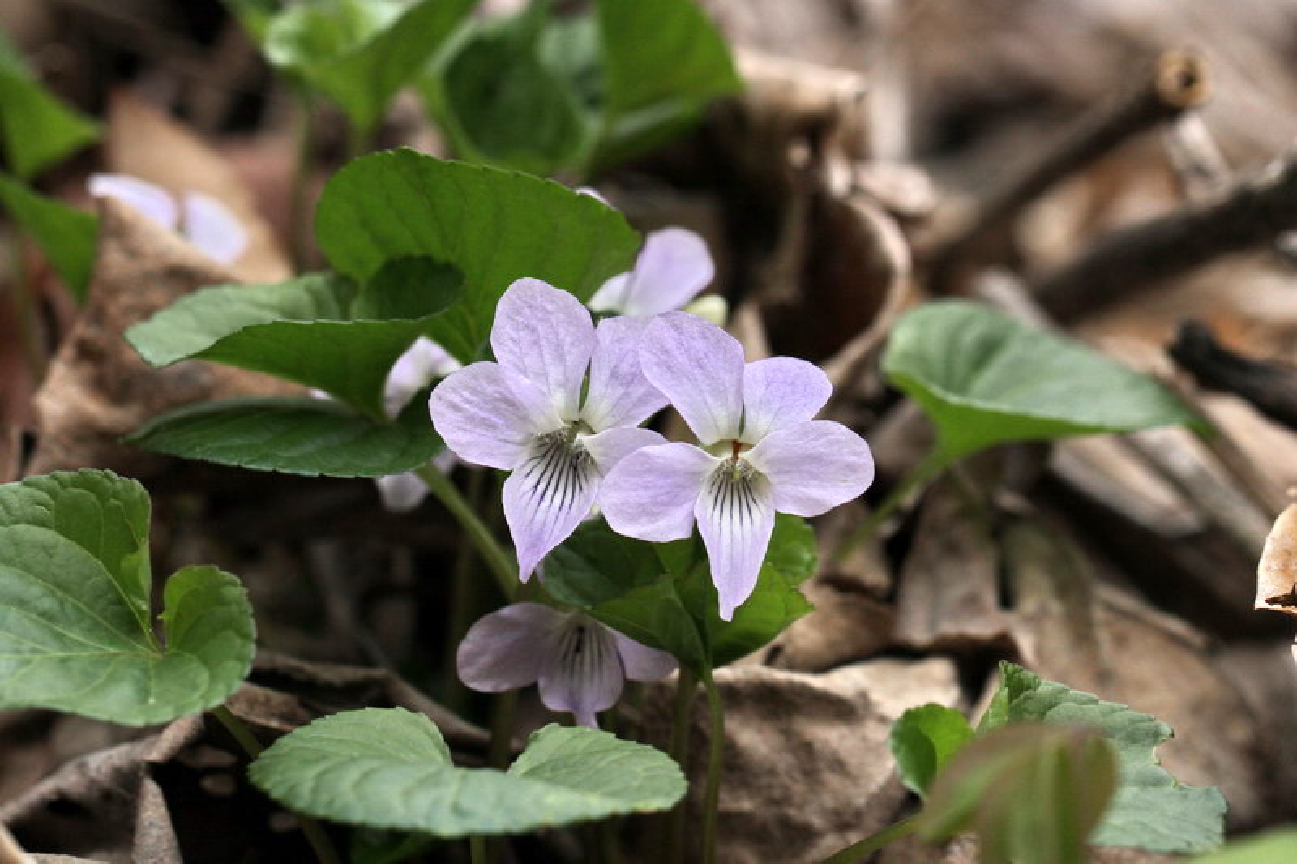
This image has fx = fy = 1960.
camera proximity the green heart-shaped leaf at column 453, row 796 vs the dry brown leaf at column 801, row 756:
The green heart-shaped leaf.
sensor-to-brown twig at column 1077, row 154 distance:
20.8 centimeters.
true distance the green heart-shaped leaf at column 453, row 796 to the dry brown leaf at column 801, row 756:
4.1 centimeters.
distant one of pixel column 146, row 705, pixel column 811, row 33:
Pixel column 811, row 33.
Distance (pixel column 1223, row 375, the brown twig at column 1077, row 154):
4.1 centimeters.
